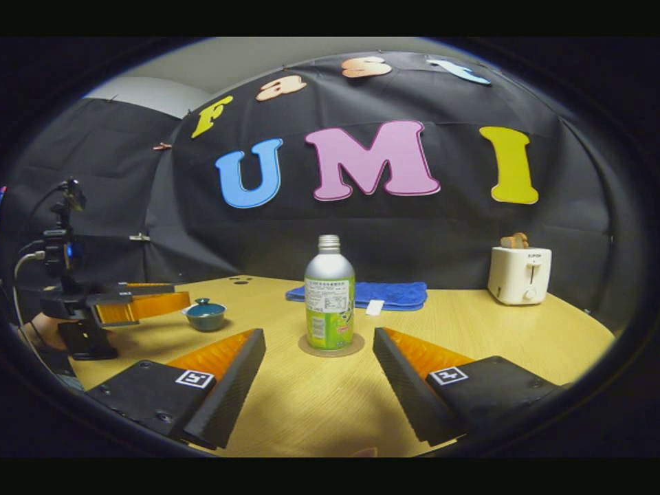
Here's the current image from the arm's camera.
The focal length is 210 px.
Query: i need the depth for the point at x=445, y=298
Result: Measured from the camera, the point at x=445, y=298 is 47.0 centimeters away.
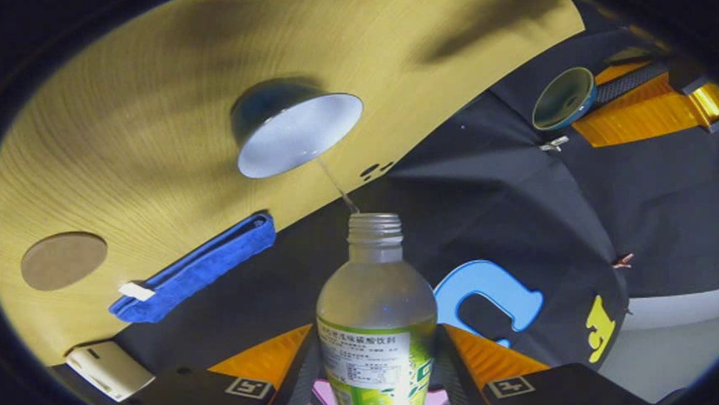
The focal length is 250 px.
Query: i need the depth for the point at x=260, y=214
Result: Measured from the camera, the point at x=260, y=214 is 37.6 centimeters away.
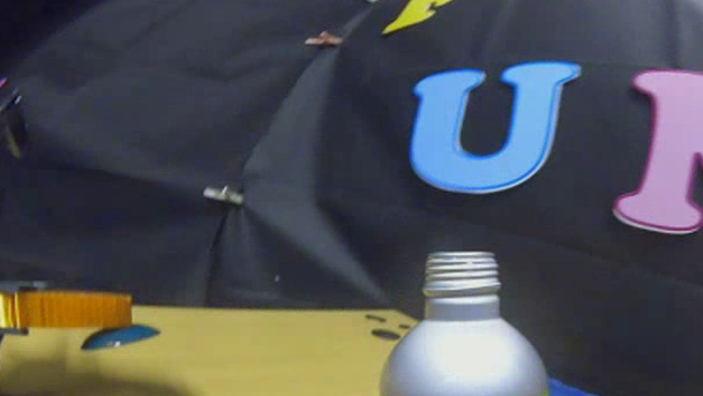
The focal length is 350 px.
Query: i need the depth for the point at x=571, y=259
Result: Measured from the camera, the point at x=571, y=259 is 39.1 centimeters away.
